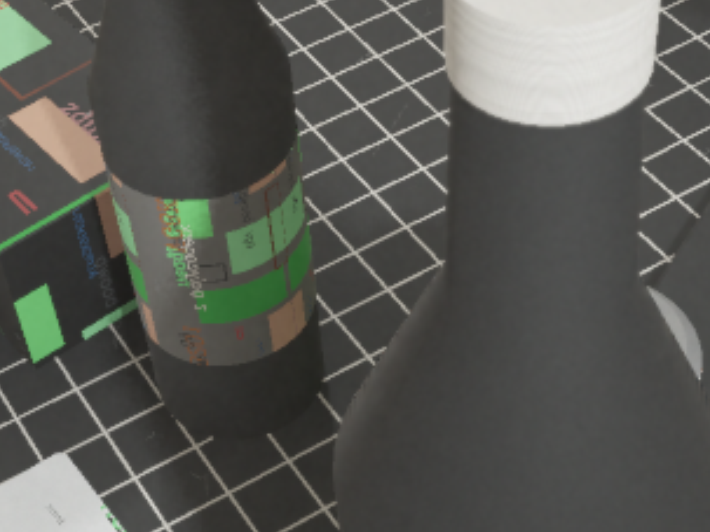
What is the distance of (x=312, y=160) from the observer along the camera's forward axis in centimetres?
63.4

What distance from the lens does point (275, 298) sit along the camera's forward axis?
49.6cm

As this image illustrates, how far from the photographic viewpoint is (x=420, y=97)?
25.85 inches

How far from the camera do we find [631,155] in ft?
0.75

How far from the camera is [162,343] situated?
513 mm

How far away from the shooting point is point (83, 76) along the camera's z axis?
0.58 meters
